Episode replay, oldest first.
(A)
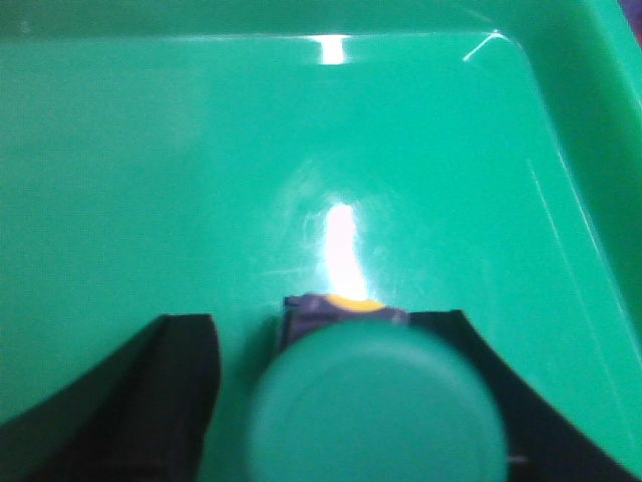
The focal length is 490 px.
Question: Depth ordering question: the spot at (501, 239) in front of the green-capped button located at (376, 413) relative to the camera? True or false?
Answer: false

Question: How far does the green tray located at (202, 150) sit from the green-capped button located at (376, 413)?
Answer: 12.3 cm

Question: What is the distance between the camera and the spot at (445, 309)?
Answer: 16.7 cm

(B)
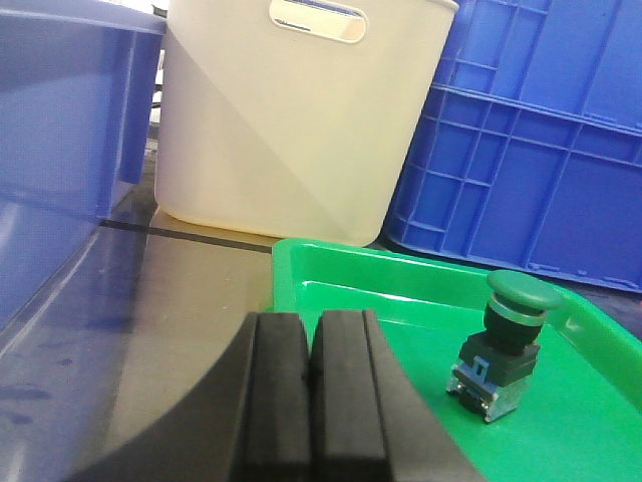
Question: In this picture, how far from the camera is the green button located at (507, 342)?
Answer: 26.1 cm

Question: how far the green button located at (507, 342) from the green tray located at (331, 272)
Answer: 15.4 cm

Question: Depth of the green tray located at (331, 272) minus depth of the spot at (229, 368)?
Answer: 30.0 cm

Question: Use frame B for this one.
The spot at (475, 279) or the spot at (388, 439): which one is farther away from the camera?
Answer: the spot at (475, 279)

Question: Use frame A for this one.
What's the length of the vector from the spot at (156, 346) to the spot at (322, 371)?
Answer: 4.1 cm

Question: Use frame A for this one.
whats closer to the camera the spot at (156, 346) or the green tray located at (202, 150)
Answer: the spot at (156, 346)

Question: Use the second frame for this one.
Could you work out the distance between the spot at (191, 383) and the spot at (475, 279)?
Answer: 24.8 cm

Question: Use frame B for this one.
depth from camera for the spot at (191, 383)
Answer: 25.3 cm

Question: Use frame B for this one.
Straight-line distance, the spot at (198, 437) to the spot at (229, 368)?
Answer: 1.9 cm

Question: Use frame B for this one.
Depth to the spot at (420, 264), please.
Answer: 39.6 cm

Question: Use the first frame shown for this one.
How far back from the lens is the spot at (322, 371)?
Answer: 7.2 cm

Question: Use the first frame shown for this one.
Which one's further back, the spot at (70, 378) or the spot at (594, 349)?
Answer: the spot at (594, 349)

